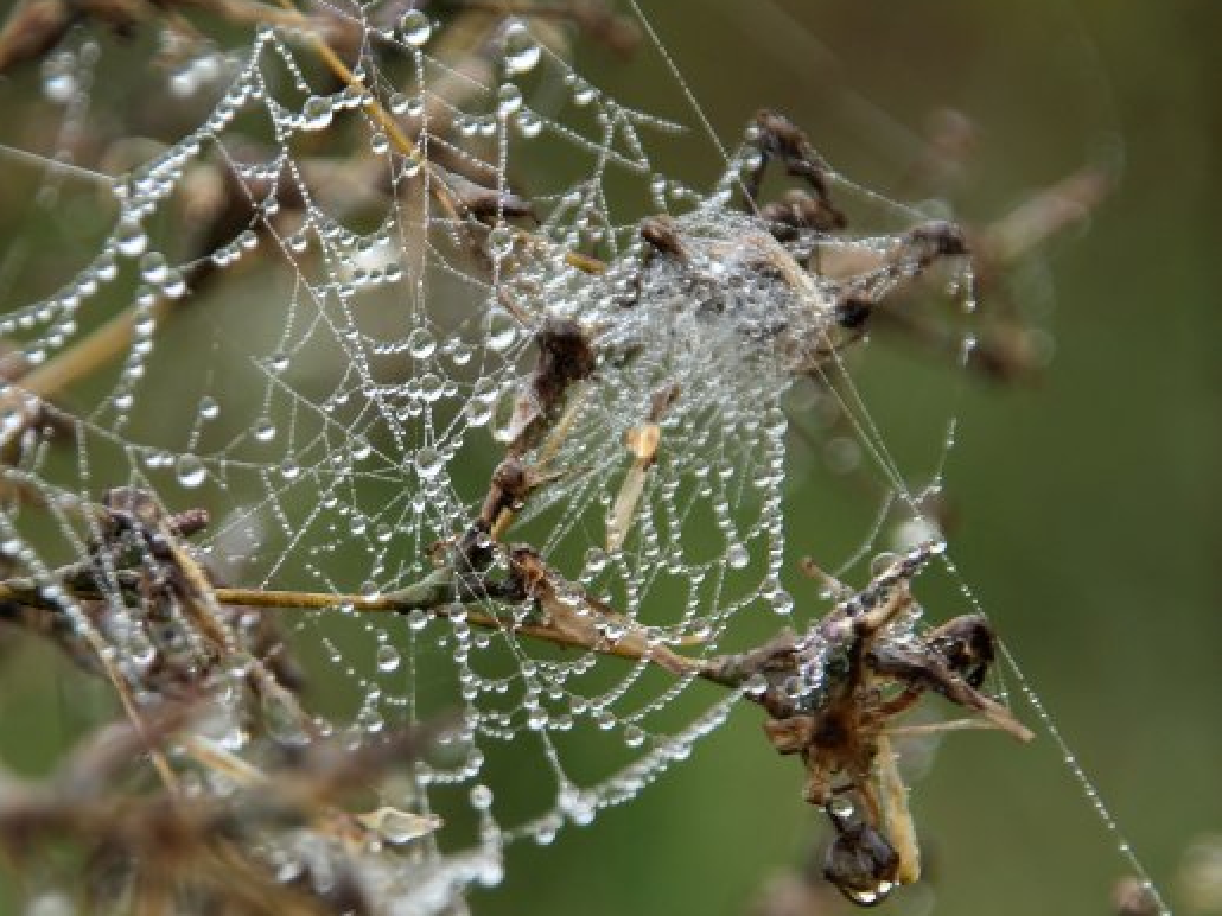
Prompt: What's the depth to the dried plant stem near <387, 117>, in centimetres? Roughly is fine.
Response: about 18cm

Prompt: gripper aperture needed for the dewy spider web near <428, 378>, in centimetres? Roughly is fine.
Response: about 6cm

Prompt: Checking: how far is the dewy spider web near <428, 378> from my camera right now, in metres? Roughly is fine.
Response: about 0.20m

